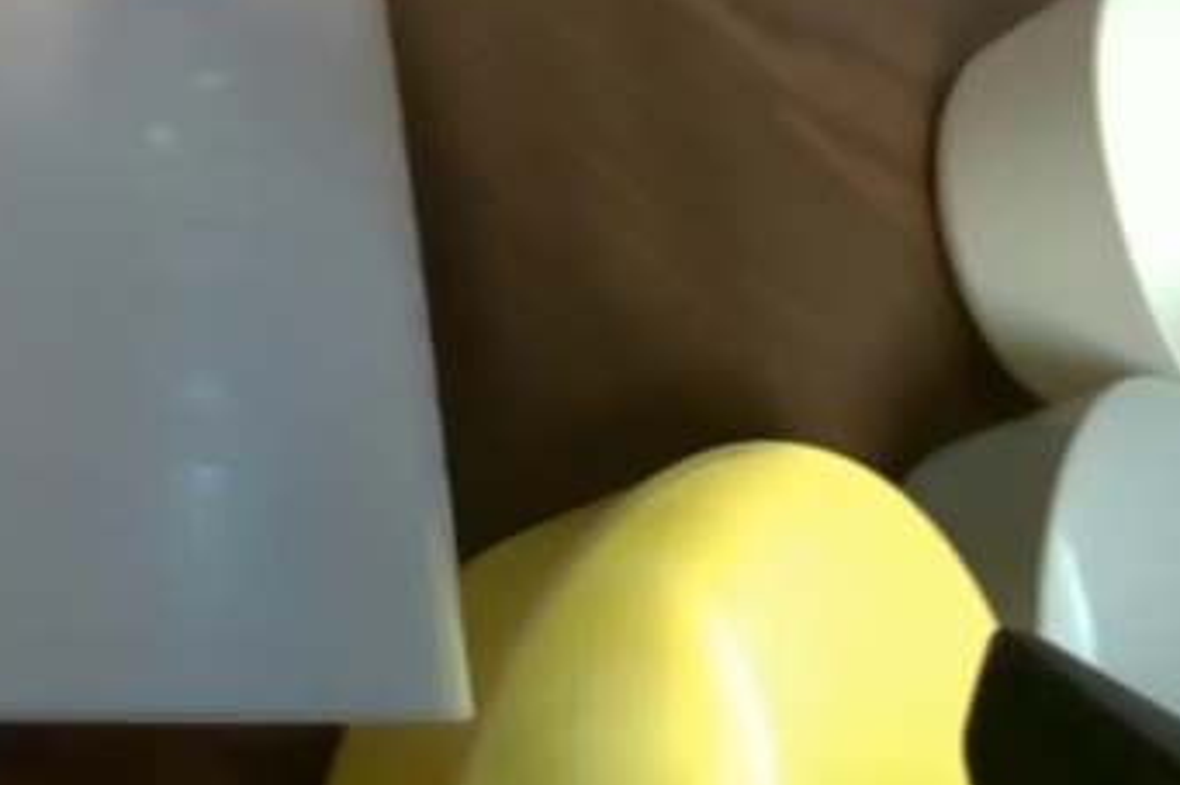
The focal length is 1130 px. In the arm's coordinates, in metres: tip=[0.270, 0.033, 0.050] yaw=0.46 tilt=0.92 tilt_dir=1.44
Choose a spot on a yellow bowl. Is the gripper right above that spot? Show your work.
Yellow bowl: at (704, 769)
Spot straight below the gripper: (164, 678)
Error right in the picture ≈ 0.099 m
Error up in the picture ≈ -0.016 m
Picture right, in the arm's axes = (cos(yaw), sin(yaw)) = (cos(0.46), sin(0.46)) = (0.896, 0.444)
Picture up, in the arm's axes = (-sin(yaw), cos(yaw)) = (-0.444, 0.896)
Move = error right * picture right + error up * picture up = 0.099 * (0.896, 0.444) + (-0.016) * (-0.444, 0.896) = (0.096, 0.030) m
Goal = tip + move = (0.270, 0.033) + (0.096, 0.030) = (0.366, 0.063) m
Distance to move = sqrt(0.096^2 + 0.030^2) = 0.101 m
Lined up (within 0.02 m)? 0.101 >= 0.02, so no
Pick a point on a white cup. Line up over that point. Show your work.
White cup: at (1095, 81)
Spot straight below the gripper: (164, 678)
Error right in the picture ≈ 0.174 m
Error up in the picture ≈ 0.118 m
Picture right, in the arm's axes = (cos(yaw), sin(yaw)) = (cos(0.46), sin(0.46)) = (0.896, 0.444)
Picture up, in the arm's axes = (-sin(yaw), cos(yaw)) = (-0.444, 0.896)
Move = error right * picture right + error up * picture up = 0.174 * (0.896, 0.444) + 0.118 * (-0.444, 0.896) = (0.104, 0.183) m
Goal = tip + move = (0.270, 0.033) + (0.104, 0.183) = (0.374, 0.216) m
Distance to move = sqrt(0.104^2 + 0.183^2) = 0.210 m
Lined up before moving (within 0.02 m)? 0.210 >= 0.02, so no
